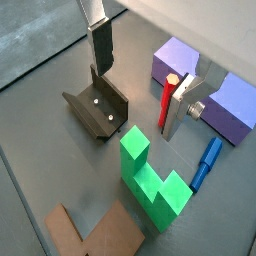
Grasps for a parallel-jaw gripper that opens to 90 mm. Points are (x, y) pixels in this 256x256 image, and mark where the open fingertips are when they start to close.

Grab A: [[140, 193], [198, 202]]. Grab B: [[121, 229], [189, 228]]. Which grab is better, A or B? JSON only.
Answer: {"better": "A", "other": "slips"}

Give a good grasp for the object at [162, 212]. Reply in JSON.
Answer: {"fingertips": [[120, 178], [179, 175]]}

